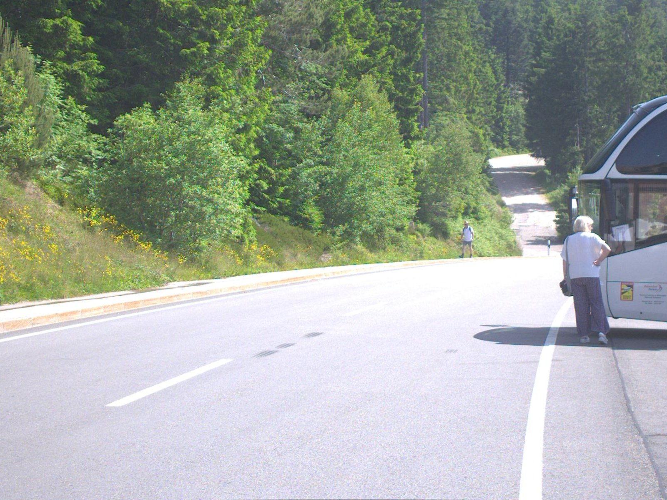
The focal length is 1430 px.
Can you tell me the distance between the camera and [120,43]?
152 ft

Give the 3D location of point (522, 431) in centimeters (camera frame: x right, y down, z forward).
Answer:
(141, 135, 1065)

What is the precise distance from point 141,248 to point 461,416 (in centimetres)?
2376

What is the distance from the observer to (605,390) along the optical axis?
13.3 m

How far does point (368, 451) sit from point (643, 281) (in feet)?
34.9

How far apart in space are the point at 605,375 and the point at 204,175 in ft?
79.7

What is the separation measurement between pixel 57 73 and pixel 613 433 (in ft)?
96.7

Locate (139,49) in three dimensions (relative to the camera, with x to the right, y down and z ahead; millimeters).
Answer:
(-6353, -6524, 46771)

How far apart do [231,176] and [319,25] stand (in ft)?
68.2

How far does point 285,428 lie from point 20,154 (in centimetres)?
2174

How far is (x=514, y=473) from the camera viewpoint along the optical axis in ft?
28.8

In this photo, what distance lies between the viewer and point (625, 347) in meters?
18.2

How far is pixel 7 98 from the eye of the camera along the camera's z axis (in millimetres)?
31963

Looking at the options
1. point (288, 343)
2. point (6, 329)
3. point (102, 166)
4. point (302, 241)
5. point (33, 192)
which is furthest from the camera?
point (302, 241)

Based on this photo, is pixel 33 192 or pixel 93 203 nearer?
pixel 33 192

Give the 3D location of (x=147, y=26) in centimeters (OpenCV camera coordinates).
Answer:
(-604, -722, 4646)

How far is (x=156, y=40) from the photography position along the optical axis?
152ft

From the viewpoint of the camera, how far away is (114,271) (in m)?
31.0

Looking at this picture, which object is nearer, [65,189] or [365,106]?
[65,189]

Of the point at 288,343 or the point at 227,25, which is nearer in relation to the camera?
the point at 288,343

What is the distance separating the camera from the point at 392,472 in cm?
878

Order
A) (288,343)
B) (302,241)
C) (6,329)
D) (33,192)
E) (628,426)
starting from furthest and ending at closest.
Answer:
(302,241)
(33,192)
(6,329)
(288,343)
(628,426)

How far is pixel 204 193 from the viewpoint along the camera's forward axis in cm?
3835
